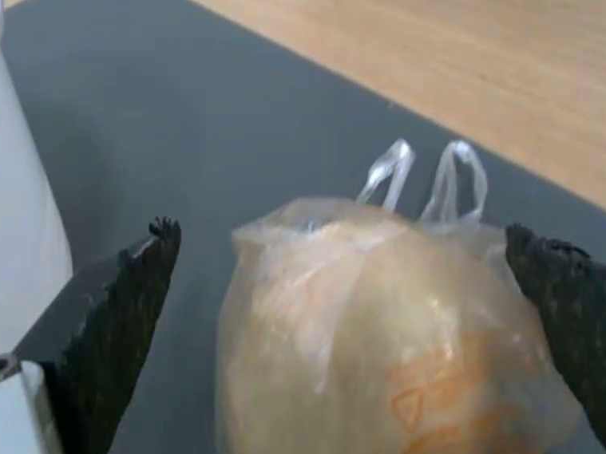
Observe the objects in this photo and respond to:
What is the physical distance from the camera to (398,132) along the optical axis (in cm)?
21.4

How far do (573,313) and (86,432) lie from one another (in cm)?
10.9

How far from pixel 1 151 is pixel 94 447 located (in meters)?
0.085

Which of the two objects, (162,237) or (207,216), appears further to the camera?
(207,216)

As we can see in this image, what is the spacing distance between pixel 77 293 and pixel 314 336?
53 mm

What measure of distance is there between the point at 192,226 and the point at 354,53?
0.146 m

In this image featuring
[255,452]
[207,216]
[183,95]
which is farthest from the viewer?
[183,95]

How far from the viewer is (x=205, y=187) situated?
0.674 feet

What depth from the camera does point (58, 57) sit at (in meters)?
0.300

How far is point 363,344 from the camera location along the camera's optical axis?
0.085m

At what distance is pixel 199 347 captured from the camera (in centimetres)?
15.4

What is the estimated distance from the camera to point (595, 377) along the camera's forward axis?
0.085 metres

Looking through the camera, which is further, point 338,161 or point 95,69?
point 95,69

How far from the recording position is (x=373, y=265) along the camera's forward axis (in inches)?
3.65

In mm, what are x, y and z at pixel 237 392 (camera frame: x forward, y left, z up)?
(97, 16, -31)

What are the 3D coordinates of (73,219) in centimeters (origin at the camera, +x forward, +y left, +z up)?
(20.3, 11.9, 0.3)

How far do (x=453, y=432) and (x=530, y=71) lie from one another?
0.215 meters

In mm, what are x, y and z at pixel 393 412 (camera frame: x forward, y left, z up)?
(83, -19, -30)

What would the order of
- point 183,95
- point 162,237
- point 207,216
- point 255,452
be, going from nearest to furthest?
point 255,452
point 162,237
point 207,216
point 183,95

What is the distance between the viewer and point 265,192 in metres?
0.198

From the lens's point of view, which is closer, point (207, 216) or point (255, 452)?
point (255, 452)

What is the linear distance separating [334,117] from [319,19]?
3.89 inches

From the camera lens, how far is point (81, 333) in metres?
0.075
